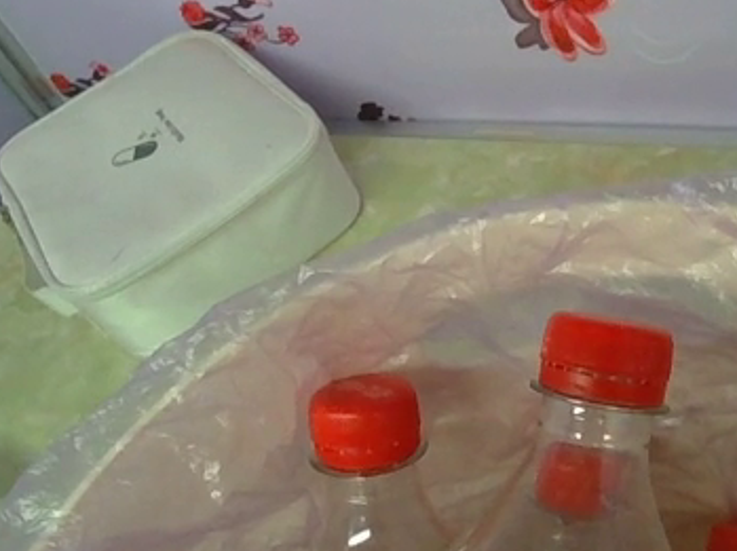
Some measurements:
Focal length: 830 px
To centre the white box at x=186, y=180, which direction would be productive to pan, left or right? Left.
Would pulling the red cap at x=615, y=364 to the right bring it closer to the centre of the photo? No.
